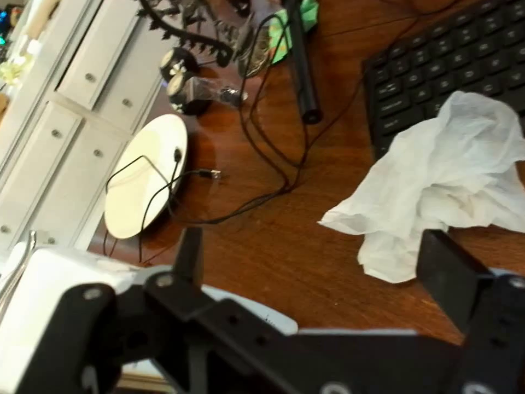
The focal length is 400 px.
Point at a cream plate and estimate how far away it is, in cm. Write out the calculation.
Position in the image: (137, 180)
Opposite edges: (114, 237), (179, 116)
Apparent span = √((179 - 114)² + (237 - 116)²) = 137 px
Physical span ≈ 21.9 cm
Depth = focal length × physical span / apparent span = 400 × 21.9 / 137 = 63.9 cm
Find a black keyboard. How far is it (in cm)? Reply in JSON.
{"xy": [471, 71], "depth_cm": 32.6}
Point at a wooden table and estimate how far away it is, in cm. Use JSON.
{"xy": [272, 256], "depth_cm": 42.9}
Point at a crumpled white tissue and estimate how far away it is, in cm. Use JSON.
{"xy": [449, 175], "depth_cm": 29.3}
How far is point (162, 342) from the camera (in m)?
0.117
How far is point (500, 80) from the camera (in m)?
0.308
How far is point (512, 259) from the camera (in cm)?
27.1
